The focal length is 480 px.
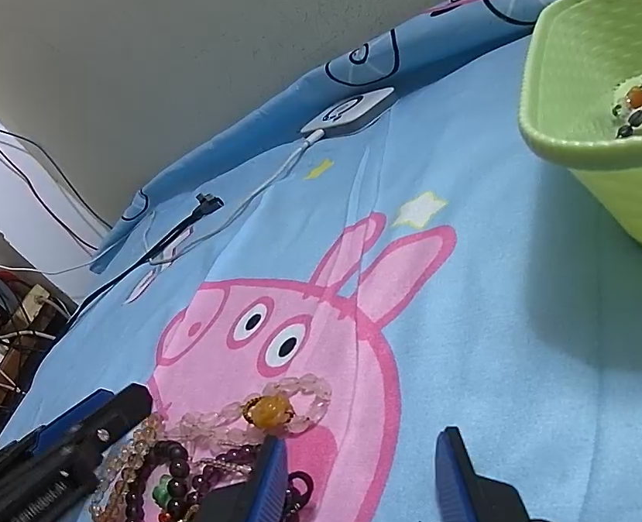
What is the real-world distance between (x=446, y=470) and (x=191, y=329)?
23.3 cm

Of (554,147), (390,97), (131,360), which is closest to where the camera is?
(554,147)

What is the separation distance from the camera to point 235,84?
1.626 ft

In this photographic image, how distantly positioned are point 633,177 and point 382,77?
0.330m

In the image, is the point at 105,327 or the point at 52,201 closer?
the point at 105,327

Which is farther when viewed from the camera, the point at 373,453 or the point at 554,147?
the point at 373,453

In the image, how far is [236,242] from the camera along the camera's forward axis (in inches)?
13.80

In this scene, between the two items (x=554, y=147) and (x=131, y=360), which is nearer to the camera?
(x=554, y=147)

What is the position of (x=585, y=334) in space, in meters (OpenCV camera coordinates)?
(0.077, 0.019, 0.122)

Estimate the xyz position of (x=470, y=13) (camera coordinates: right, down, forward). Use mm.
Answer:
(107, -192, 315)

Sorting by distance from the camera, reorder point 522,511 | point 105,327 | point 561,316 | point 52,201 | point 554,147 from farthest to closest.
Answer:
point 52,201 > point 105,327 > point 561,316 > point 554,147 > point 522,511

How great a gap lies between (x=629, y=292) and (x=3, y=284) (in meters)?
0.900

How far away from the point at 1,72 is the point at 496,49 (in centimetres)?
72.4

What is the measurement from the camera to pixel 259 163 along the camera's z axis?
0.477 meters

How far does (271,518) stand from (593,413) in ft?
0.280

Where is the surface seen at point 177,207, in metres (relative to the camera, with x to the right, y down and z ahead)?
(-0.179, -0.070, 0.578)

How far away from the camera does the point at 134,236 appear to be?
65.5 cm

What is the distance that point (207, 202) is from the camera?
0.492 m

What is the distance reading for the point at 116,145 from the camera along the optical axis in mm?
642

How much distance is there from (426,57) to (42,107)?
0.599 m

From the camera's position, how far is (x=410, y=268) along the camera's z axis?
0.198 m

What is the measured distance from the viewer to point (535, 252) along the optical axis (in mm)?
159

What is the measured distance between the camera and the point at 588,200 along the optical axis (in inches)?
6.32
